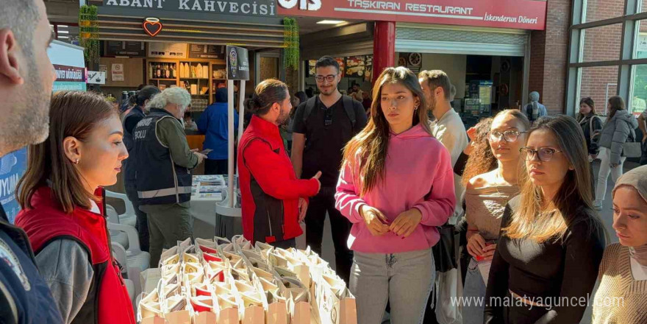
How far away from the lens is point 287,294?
1.95 metres

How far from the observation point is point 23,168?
253 cm

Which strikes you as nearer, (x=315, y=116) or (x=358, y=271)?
(x=358, y=271)

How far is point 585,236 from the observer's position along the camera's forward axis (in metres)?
1.81

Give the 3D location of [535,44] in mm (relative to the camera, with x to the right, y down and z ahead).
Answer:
(5170, -2858, 12484)

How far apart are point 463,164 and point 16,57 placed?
2984mm

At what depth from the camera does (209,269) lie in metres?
2.17

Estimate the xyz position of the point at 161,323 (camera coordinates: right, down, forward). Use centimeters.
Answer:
(-55, 55, 174)

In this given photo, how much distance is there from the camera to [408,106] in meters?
2.54

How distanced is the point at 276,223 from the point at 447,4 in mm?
9175

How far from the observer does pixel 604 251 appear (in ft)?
5.91

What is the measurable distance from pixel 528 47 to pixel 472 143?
1074cm

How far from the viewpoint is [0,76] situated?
2.44 feet

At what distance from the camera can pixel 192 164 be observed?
3.90 meters

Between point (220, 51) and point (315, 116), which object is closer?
point (315, 116)

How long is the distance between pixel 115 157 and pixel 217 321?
0.66 m

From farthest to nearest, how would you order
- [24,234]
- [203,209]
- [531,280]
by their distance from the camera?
[203,209], [531,280], [24,234]

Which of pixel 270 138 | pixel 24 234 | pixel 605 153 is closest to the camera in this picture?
pixel 24 234

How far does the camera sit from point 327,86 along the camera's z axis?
387 centimetres

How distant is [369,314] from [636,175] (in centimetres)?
133

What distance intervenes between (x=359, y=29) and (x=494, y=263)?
979cm

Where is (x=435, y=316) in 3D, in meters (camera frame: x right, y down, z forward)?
(0.73, 1.00, 3.33)

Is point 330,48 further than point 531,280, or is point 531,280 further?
point 330,48
